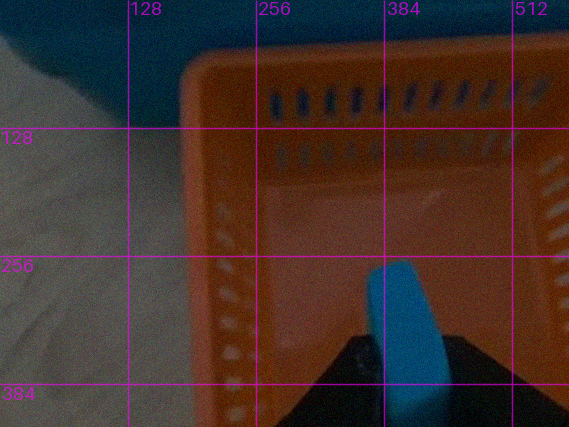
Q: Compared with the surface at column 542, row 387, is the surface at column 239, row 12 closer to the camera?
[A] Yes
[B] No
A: [B]
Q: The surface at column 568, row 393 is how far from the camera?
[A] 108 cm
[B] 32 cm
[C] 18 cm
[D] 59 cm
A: [C]
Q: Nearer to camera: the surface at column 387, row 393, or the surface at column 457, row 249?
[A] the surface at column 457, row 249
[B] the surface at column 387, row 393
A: [B]
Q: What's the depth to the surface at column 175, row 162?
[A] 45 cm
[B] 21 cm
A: [B]
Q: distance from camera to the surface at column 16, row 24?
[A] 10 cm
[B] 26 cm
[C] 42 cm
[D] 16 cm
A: [D]
